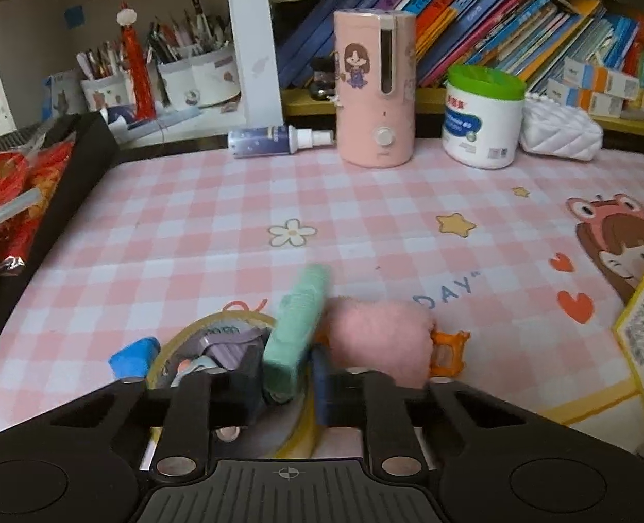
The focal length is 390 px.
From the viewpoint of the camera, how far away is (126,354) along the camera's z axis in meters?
0.20

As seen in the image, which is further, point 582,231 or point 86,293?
point 582,231

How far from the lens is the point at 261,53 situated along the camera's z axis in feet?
1.25

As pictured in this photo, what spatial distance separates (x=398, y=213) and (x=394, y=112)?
0.351 ft

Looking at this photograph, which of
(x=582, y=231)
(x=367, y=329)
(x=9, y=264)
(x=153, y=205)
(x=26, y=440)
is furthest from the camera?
(x=153, y=205)

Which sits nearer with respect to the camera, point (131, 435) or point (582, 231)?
point (131, 435)

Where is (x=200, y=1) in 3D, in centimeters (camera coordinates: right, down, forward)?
(-20.0, -44.9, 52.8)

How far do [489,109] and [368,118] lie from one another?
0.424 ft

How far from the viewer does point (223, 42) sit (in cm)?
53.6

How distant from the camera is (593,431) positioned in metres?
0.17

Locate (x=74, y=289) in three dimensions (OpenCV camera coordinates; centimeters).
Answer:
(-20.5, 2.4, 27.2)

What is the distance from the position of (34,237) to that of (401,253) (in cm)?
32.7

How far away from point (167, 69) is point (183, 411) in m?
0.60

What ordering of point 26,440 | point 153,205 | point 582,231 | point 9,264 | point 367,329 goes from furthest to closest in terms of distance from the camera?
point 153,205
point 582,231
point 9,264
point 367,329
point 26,440

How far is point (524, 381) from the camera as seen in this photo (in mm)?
204

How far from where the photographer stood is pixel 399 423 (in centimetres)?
7.5

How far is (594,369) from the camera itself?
20.2 centimetres

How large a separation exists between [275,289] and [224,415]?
178mm

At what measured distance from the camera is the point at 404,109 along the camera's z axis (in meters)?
0.36

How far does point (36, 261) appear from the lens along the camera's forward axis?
0.29 meters

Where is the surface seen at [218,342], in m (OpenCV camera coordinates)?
(-0.049, 0.038, 0.175)

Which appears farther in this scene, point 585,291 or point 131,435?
point 585,291

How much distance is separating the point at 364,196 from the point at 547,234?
17.8 cm
